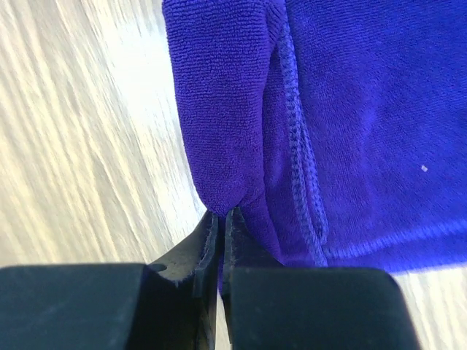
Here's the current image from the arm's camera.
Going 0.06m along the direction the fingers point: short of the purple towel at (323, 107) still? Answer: nope
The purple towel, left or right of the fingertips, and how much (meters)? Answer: Estimate: 0.05m to the right.
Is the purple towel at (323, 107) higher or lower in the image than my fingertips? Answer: In the image, the purple towel at (323, 107) appears higher than the fingertips.
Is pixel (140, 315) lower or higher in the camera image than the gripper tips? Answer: In the camera image, pixel (140, 315) appears lower than the gripper tips.
